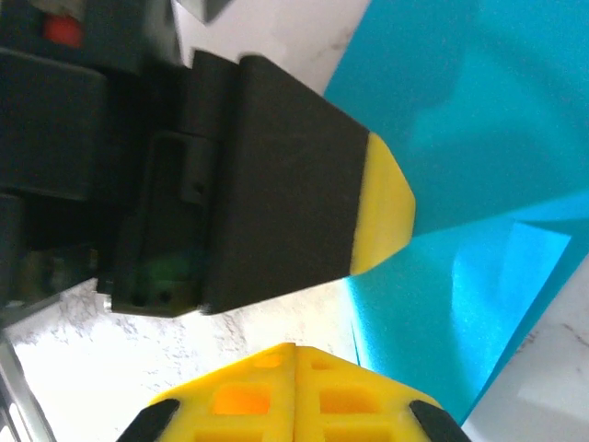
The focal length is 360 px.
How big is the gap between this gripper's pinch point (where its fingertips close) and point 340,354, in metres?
0.042

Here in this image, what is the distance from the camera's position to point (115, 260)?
3.14 inches

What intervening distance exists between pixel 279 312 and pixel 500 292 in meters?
0.079

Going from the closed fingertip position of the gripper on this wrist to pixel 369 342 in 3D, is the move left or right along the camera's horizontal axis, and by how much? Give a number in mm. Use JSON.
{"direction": "right", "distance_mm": 25}

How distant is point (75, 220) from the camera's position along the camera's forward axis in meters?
0.077

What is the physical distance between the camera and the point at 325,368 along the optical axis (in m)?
0.077

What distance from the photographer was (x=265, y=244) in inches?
3.21

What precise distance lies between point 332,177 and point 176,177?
1.42 inches

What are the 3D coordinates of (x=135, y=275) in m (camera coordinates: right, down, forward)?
(-0.036, 0.012, 0.081)

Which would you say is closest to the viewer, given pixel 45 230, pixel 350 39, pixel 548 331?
pixel 45 230

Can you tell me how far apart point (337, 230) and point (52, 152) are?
58 millimetres

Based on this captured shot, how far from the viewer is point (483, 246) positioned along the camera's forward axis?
10.8 cm

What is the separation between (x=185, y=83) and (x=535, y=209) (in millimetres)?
99

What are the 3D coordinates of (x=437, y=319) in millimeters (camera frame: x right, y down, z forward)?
(45, 30, 113)

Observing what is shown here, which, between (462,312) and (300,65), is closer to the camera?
(462,312)

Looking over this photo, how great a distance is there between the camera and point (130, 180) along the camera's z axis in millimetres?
74

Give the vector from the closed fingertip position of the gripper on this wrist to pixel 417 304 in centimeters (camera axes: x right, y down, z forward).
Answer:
(3.9, -1.0, 2.4)

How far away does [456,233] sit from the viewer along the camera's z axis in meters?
0.112

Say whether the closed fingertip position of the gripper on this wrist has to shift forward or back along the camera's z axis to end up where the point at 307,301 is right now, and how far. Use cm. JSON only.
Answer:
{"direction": "forward", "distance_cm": 4.6}

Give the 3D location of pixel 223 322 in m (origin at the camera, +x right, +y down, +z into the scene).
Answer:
(-0.031, 0.044, 0.160)

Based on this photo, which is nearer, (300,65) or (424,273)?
(424,273)

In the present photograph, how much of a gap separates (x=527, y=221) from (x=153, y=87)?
0.102 meters

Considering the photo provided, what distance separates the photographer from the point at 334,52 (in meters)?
0.141

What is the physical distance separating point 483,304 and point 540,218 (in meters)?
0.029

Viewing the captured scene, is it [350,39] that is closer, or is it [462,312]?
[462,312]

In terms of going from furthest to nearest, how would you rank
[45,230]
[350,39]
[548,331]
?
[350,39] > [548,331] > [45,230]

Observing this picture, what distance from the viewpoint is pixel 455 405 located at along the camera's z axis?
0.109 m
